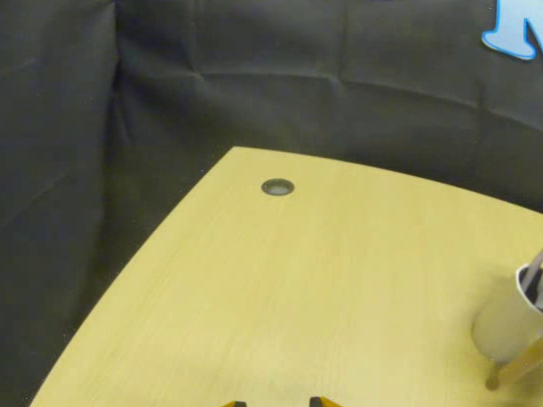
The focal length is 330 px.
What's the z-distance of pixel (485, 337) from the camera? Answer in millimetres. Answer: ~259 millimetres
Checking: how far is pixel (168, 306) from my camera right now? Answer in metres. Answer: ~0.328 metres
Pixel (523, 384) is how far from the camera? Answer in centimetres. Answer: ~21.3 centimetres
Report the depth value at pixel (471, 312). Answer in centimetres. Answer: ~30.9 centimetres
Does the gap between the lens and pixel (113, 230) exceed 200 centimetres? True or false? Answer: false
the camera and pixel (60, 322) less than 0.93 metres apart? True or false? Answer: true
